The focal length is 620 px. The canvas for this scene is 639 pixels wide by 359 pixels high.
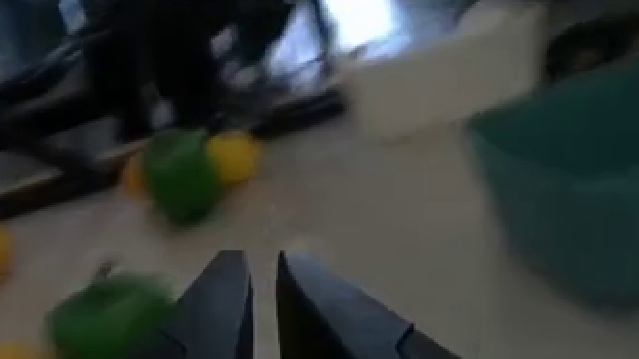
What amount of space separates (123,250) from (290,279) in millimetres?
491

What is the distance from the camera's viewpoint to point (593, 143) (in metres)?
0.463

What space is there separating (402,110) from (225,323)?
1.905 feet

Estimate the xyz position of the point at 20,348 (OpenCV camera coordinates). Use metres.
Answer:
(-0.180, 0.102, 0.353)

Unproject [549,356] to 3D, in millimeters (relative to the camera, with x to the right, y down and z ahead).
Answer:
(111, 87, 335)

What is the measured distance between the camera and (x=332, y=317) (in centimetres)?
8.2

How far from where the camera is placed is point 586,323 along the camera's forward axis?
35.2 cm

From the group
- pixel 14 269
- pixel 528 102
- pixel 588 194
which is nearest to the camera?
pixel 588 194

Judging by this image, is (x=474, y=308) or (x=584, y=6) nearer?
(x=474, y=308)

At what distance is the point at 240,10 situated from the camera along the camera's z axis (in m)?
0.591

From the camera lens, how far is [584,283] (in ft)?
1.164

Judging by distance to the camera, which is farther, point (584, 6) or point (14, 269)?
point (584, 6)

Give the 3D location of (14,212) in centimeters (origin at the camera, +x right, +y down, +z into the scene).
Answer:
(-36.9, 4.0, 70.8)

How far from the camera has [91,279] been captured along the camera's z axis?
0.516m

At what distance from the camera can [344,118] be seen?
2.462 ft

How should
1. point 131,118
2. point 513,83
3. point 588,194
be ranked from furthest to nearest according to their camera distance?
1. point 131,118
2. point 513,83
3. point 588,194

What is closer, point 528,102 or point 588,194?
point 588,194

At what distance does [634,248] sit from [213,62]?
1.678 feet

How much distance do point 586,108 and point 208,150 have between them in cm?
30.8

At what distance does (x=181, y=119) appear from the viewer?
2.379 ft

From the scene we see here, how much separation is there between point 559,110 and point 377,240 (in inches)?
5.93

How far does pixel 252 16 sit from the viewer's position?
23.45 inches

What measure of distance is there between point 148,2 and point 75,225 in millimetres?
246
